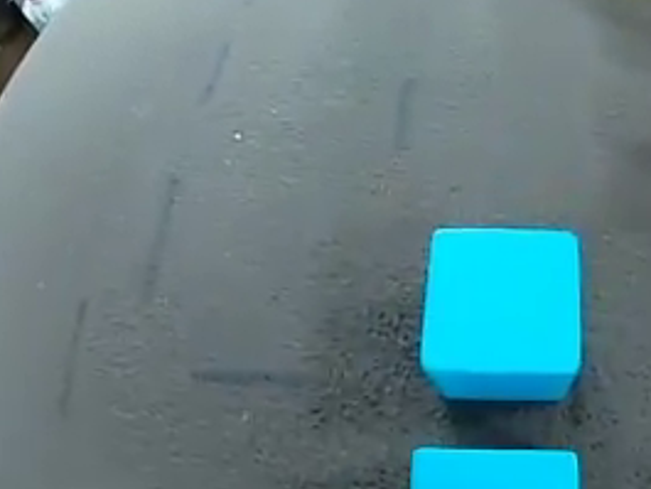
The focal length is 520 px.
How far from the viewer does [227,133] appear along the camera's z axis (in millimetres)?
189

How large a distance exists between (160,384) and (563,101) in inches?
5.95

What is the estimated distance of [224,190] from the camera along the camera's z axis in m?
0.175

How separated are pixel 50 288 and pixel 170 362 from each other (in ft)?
0.261

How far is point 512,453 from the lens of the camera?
0.080m

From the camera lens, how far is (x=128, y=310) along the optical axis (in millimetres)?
167

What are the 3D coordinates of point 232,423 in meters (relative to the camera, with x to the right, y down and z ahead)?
(-0.028, 0.047, 0.135)

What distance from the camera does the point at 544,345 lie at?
0.088 metres

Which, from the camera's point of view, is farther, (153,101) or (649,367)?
(153,101)

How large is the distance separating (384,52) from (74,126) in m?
0.160

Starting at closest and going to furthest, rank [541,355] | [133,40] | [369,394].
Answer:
1. [541,355]
2. [369,394]
3. [133,40]

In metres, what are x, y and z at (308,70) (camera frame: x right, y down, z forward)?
(-0.010, -0.066, 0.191)

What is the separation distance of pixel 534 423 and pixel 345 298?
6.0cm

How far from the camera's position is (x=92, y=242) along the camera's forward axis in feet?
0.627

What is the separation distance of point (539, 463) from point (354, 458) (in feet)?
0.174

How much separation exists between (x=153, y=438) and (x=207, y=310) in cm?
4.1

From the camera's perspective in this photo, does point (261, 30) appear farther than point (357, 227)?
Yes

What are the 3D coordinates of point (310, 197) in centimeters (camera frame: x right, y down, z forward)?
(-0.5, -1.4, 16.0)

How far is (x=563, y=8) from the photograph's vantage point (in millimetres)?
169

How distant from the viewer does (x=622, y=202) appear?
0.410 ft

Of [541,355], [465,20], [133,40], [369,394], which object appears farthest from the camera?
[133,40]

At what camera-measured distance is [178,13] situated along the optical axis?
25.6 centimetres

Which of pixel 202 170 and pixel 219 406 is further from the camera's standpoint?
pixel 202 170
